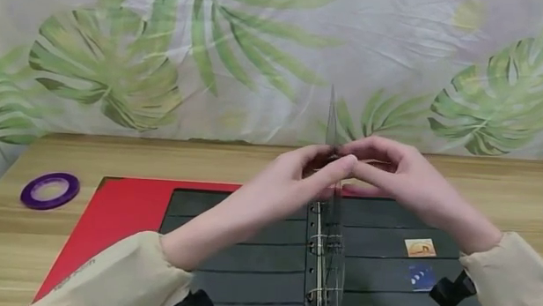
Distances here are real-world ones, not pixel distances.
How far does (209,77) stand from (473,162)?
52.2cm

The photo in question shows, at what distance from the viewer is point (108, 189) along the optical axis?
2.201 ft

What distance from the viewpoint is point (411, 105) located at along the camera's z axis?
67.3 centimetres

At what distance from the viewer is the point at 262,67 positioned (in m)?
0.658

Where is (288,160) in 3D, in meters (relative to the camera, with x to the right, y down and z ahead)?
(0.016, 0.007, 0.386)

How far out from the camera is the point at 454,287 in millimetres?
405

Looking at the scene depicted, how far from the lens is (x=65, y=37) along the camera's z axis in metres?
0.649

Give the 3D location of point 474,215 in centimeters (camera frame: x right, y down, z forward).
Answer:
(18.2, 6.4, 36.9)

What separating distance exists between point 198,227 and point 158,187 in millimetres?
341

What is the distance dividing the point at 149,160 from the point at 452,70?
51.4cm

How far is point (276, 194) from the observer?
362 millimetres

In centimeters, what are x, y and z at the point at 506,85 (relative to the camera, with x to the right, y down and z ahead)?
(38.2, -12.0, 63.6)

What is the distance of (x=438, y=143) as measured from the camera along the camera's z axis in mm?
719

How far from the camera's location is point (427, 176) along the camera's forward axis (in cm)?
39.7

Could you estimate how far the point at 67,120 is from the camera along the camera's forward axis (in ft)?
2.572

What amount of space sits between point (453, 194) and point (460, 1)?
321 millimetres

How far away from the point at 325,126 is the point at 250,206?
39.8 centimetres
